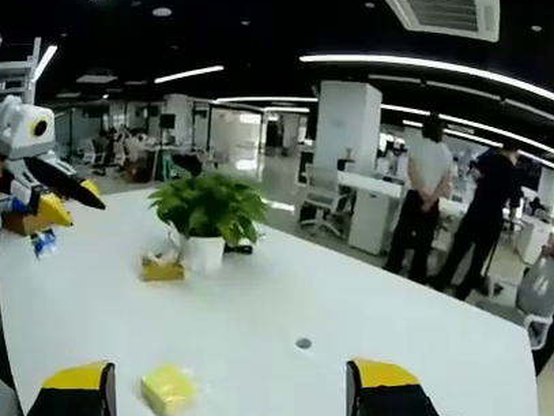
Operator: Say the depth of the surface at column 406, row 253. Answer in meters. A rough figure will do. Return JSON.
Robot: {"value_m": 2.8}
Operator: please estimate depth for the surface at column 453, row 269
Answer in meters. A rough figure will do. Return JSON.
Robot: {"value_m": 2.5}
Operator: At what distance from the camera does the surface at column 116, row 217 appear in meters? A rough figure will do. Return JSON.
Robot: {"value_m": 1.3}
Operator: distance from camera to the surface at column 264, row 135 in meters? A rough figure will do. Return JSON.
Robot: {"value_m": 6.1}
